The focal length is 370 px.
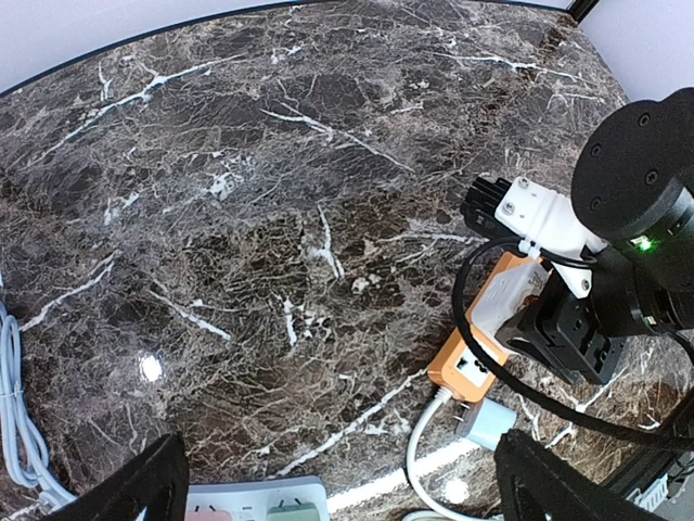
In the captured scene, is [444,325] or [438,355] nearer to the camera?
[438,355]

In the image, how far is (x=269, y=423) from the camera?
292 mm

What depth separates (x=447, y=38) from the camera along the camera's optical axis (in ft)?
1.429

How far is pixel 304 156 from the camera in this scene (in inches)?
14.01

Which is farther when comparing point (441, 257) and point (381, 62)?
point (381, 62)

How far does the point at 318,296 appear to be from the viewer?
12.80 inches

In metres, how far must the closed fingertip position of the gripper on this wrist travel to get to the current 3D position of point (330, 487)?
0.240

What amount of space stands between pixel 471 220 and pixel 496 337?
11.0 cm

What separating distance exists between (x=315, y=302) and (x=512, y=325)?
0.545ft

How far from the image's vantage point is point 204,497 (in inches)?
9.61

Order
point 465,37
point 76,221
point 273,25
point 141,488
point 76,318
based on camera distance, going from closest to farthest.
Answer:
point 141,488
point 76,318
point 76,221
point 273,25
point 465,37

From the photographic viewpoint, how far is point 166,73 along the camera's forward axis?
358 millimetres

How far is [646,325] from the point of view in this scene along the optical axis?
0.149 metres

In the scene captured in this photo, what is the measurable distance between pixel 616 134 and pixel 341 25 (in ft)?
1.330

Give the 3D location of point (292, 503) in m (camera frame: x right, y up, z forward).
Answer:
(-0.036, -0.192, 0.253)

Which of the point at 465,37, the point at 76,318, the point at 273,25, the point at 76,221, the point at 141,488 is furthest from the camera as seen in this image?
the point at 465,37

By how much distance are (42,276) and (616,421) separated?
2.168ft

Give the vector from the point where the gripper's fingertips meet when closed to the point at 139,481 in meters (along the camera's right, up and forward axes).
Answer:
(-0.047, 0.005, -0.028)

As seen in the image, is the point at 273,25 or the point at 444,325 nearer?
the point at 444,325

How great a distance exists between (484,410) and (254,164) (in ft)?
1.026

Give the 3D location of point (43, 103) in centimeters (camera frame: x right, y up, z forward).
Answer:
(-36.0, 19.3, 32.8)

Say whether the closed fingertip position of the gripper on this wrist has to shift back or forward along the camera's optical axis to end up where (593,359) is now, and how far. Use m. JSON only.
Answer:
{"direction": "forward", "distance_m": 0.092}

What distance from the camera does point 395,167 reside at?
368 millimetres

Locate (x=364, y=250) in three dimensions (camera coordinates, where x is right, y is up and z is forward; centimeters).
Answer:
(2.5, 1.1, 34.2)

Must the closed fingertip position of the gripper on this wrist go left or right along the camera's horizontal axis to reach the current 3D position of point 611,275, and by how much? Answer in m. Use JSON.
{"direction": "right", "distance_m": 0.151}

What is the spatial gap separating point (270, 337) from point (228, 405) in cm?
7.0

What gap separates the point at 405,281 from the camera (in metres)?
0.340
